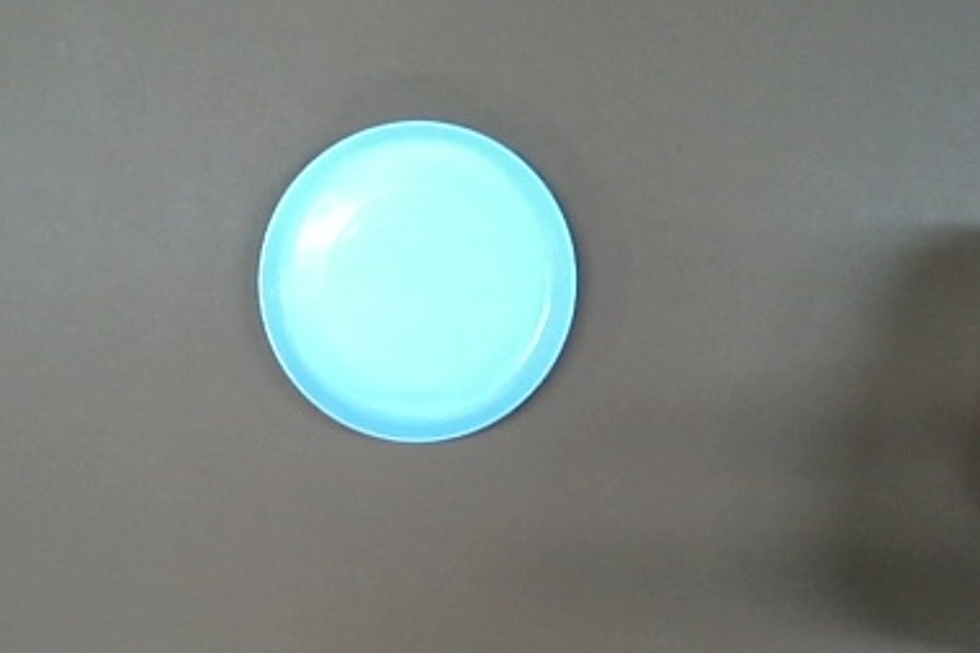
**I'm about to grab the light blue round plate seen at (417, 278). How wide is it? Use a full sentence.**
The light blue round plate seen at (417, 278) measures 18.4 centimeters across.

